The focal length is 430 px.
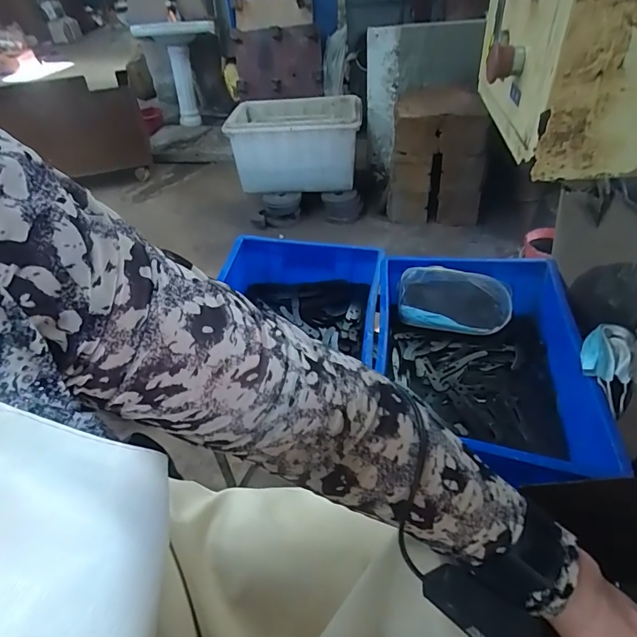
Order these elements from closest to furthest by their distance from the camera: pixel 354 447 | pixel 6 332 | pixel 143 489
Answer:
pixel 6 332 < pixel 143 489 < pixel 354 447

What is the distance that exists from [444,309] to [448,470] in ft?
1.824

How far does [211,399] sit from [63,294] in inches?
3.18

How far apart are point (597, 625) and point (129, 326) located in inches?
13.60

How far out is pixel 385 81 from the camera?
7.488 ft

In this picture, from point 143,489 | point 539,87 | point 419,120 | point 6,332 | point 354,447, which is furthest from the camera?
point 419,120

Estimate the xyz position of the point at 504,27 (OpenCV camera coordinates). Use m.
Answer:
(0.221, -0.344, 0.510)

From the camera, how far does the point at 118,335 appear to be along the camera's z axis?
187 millimetres

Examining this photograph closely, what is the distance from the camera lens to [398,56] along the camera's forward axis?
2091mm

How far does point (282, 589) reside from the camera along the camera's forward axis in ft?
1.126

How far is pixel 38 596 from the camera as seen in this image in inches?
6.38

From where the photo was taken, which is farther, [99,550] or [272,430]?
[272,430]

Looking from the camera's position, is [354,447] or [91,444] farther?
[354,447]

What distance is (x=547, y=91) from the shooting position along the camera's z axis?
394mm

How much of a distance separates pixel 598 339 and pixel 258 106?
7.109 ft

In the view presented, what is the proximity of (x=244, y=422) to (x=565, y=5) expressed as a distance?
0.450m

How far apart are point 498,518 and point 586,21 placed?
15.68 inches

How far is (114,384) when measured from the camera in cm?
19.3

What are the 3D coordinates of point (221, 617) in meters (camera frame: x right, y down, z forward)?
(-0.075, 0.233, 0.336)

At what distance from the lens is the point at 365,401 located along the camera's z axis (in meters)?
0.262

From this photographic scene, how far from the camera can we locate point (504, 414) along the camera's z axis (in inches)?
26.11

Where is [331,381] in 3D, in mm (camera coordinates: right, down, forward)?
(8, 37, 251)

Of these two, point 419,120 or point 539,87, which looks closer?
point 539,87
